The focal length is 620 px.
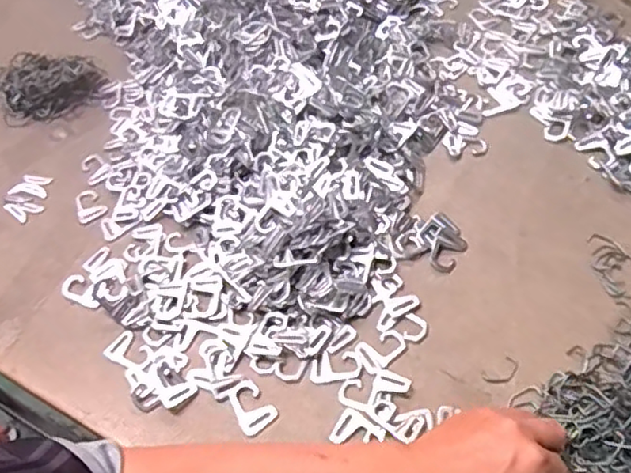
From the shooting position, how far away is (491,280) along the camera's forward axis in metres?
0.563

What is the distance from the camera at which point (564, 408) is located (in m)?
0.469

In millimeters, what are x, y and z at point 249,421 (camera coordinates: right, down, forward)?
(-53, 149, 489)

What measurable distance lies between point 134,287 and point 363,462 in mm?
289

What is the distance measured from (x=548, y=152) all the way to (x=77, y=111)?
1.786ft

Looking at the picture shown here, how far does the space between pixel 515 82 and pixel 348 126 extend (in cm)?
23.2

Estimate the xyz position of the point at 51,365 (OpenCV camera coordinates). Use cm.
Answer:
(-23.7, 11.6, 54.1)

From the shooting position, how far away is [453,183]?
25.20 inches

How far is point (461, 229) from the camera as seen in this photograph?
0.602 meters

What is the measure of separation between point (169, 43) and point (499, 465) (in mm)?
636

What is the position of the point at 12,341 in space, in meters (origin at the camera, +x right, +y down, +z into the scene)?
(-0.282, 0.097, 0.560)

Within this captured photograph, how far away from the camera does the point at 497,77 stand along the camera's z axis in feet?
2.419

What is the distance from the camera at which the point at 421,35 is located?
78.4 cm

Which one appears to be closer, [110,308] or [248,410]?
[248,410]

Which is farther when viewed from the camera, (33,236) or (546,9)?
(546,9)

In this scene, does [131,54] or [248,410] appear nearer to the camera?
[248,410]

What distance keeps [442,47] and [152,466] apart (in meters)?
0.610

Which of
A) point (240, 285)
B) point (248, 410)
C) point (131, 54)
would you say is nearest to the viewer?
point (248, 410)

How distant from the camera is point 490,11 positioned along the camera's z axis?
822mm

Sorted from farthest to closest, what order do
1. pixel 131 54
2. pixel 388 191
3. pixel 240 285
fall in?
pixel 131 54, pixel 388 191, pixel 240 285

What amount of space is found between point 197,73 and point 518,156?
0.375 meters

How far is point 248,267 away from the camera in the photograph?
56.3cm

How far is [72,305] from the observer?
0.574 meters
